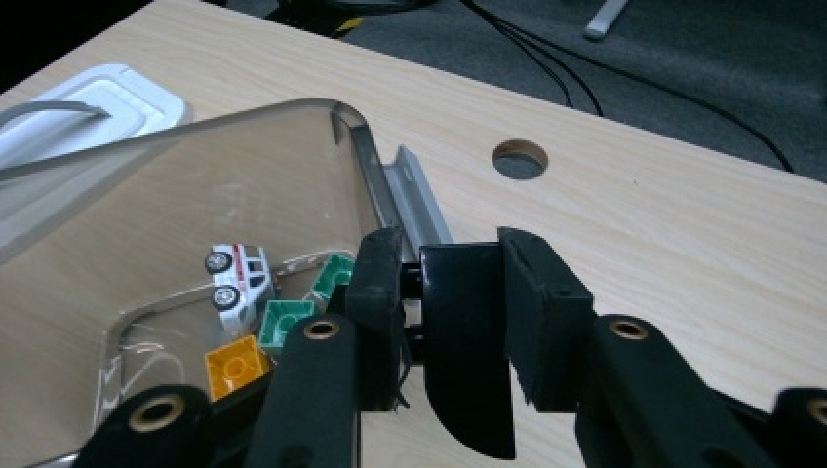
The car at pixel column 236, row 266 and the teal-green plastic building brick at pixel column 285, row 312 sit about 45 mm from each other.
The width across the car works out to 35 mm.
The overall length of the car works out to 60 mm.
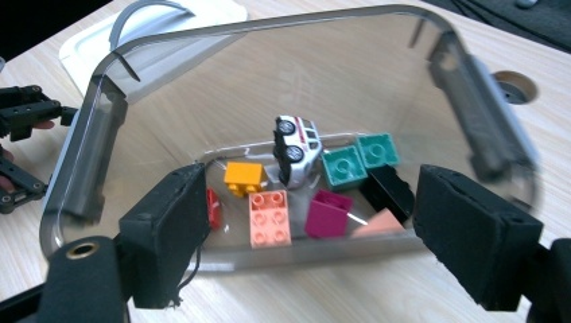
The car at pixel column 298, row 147 and the square blue hard-plastic brick at pixel column 345, row 171 sit about 47 mm from each other.
The width across the square blue hard-plastic brick at pixel column 345, row 171 works out to 32 mm.
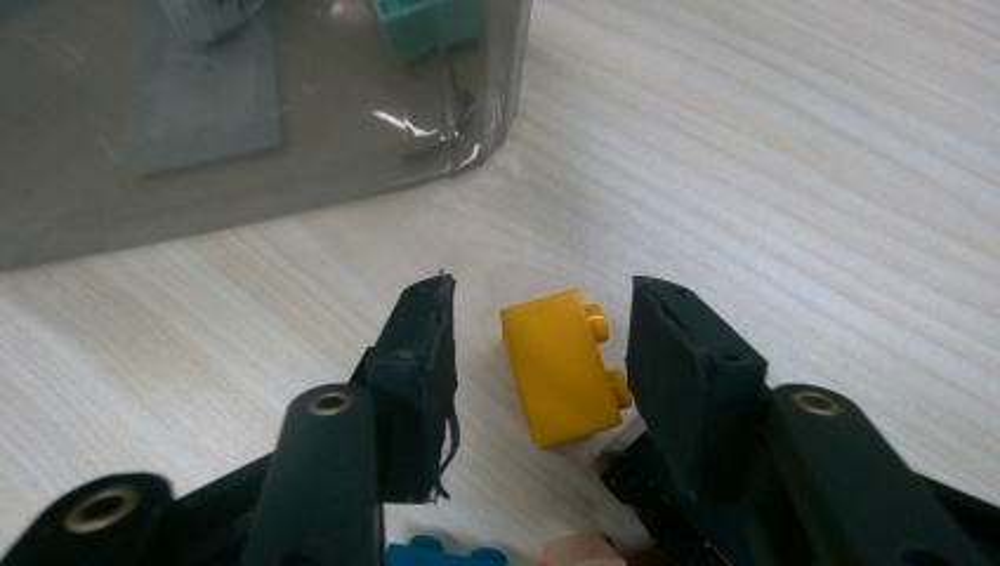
The width across the orange-yellow toy brick works out to 19 mm.
